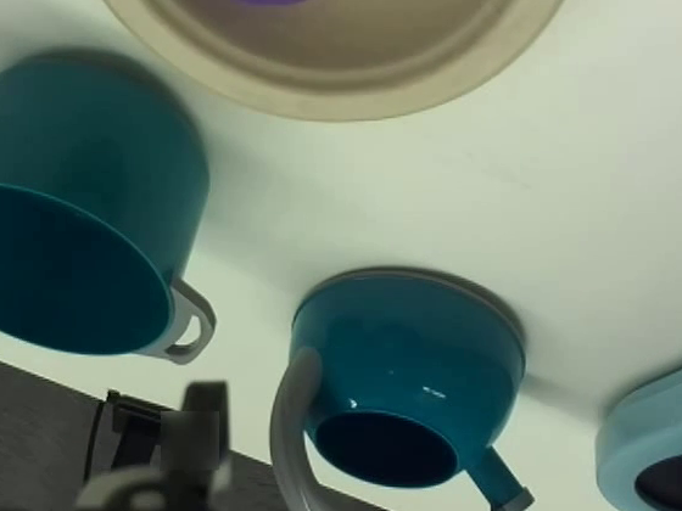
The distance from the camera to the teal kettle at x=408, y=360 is 40.8 cm.
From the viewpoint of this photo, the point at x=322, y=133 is 37.7 cm away.
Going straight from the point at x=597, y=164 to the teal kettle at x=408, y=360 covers 11.8 cm.
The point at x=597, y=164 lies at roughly 36.5 cm from the camera.
